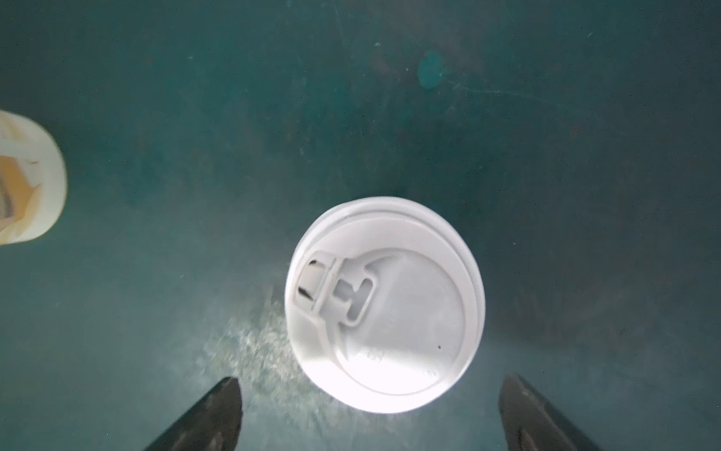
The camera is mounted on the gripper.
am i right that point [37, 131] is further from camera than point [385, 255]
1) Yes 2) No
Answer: 1)
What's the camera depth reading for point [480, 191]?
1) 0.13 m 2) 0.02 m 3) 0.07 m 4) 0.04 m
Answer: 1)
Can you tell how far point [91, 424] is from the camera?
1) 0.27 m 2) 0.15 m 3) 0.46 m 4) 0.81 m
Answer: 2)
